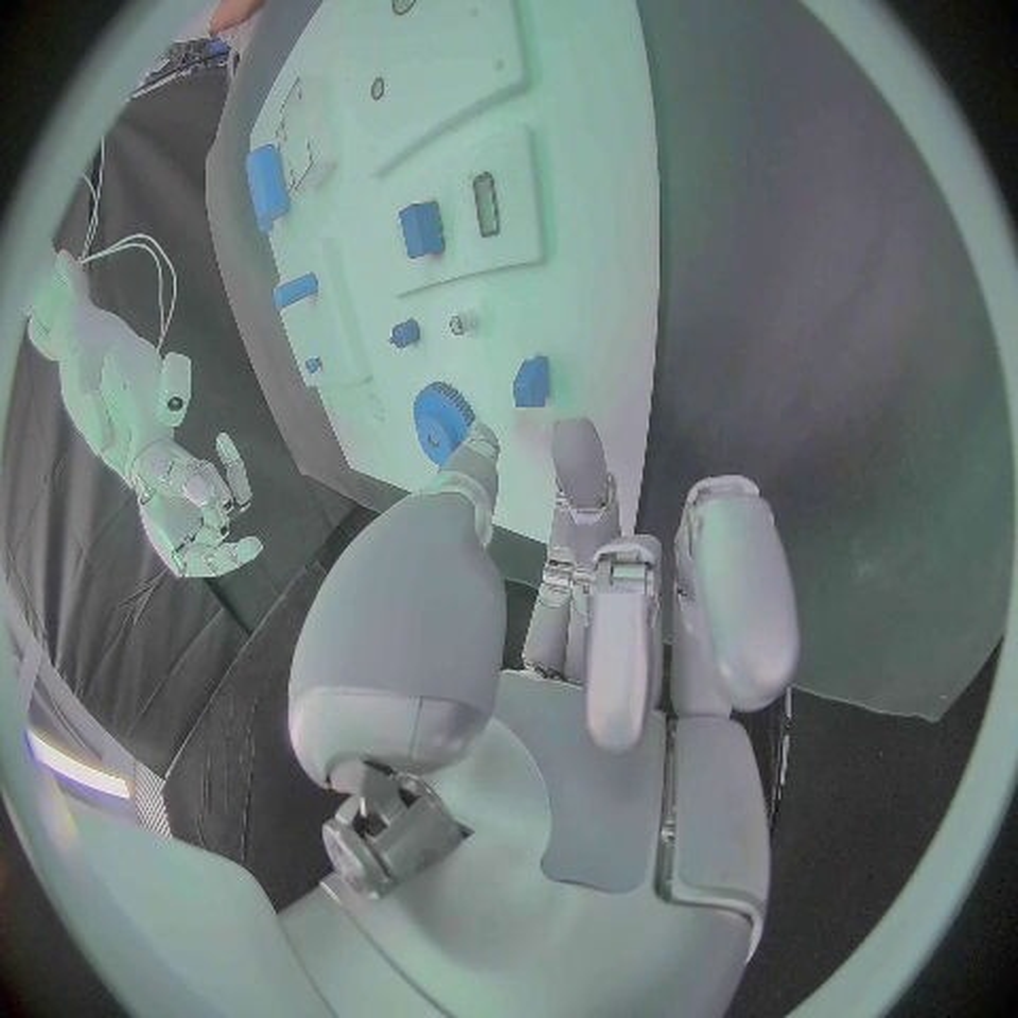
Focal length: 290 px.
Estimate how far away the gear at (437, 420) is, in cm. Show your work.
Actual size ≈ 4.6 cm
Edge pixels: (421, 441), (461, 393)
Apparent size = √((461 − 421)² + (441 − 393)²) = 62 px
Depth = focal length × actual size / apparent size = 290 × 4.6 / 62 = 21.5 cm
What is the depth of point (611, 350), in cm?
12.6
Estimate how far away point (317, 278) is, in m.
0.185
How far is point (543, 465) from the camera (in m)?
0.191
